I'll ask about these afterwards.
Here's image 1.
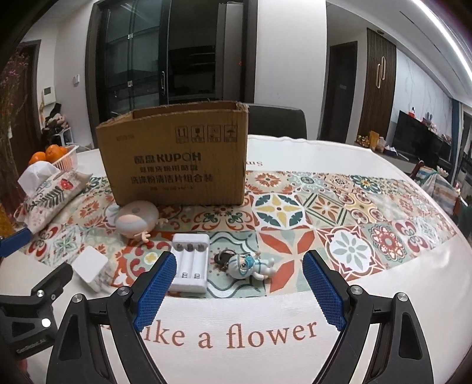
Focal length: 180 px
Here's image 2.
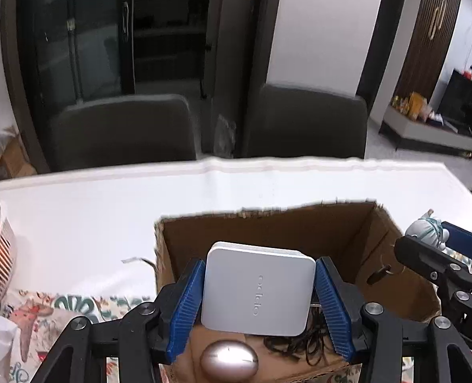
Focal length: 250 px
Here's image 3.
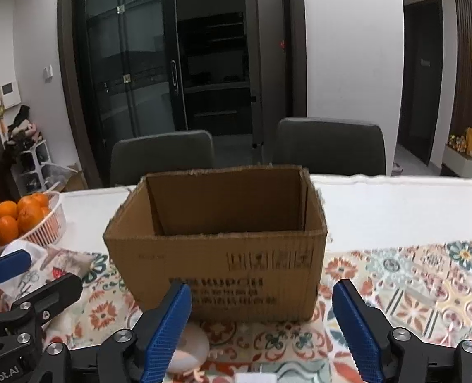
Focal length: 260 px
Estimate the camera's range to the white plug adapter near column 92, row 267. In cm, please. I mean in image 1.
Approx. 15.4 cm.
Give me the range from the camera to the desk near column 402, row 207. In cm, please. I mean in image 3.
Approx. 48.9 cm.
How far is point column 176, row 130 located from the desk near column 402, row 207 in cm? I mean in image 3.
Approx. 139.7 cm.
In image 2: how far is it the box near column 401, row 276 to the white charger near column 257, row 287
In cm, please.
Approx. 19.1 cm.
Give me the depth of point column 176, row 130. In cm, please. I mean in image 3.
Approx. 158.5 cm.
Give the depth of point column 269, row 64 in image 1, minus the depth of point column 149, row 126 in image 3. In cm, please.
-51.8 cm.
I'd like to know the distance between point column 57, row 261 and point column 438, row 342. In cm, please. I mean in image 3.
Approx. 59.6 cm.
